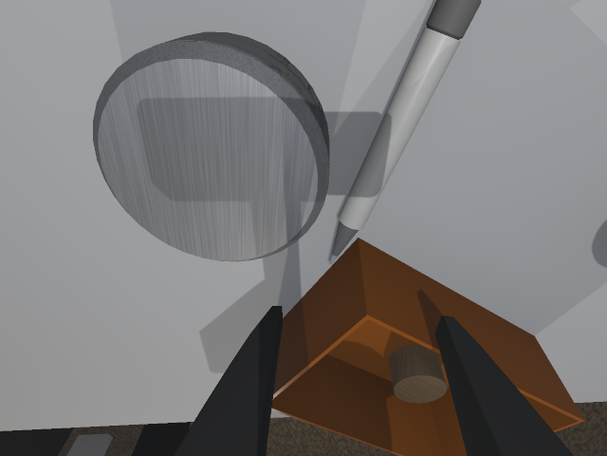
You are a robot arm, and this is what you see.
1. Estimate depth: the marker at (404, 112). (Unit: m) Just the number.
0.120
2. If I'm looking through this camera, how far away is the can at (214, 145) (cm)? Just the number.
10.9
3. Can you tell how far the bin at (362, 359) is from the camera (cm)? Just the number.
22.8
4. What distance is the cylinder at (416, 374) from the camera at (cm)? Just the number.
19.9
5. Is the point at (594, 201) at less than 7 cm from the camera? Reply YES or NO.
NO
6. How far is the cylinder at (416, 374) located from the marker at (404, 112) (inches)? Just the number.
6.1
